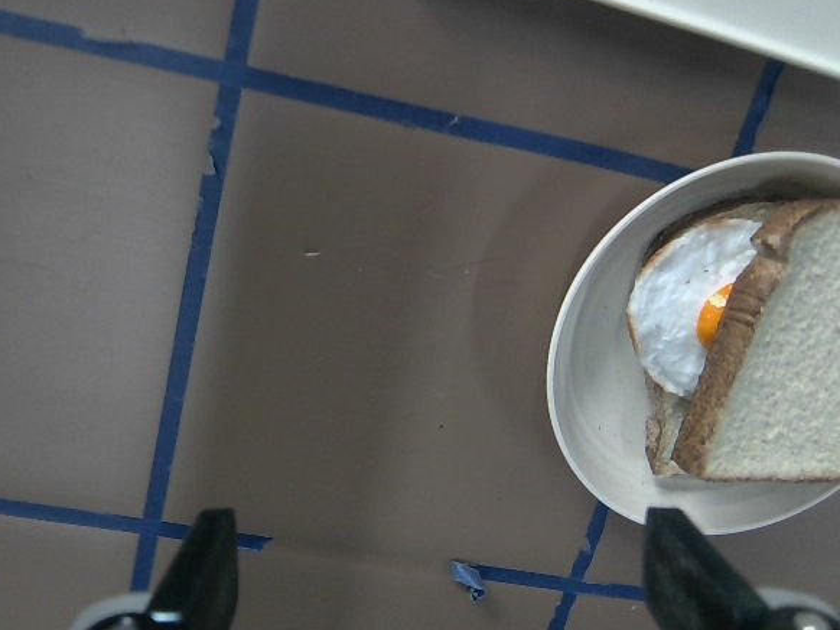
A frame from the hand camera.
> The bread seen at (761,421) is the destination. Which way should the plate seen at (598,392) be pushed: left or right?
right
> Sideways direction to move the gripper toward the egg-topped slice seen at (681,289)?
right
> Should the gripper move up or down in the image if it needs to get closer to the egg-topped slice?
up
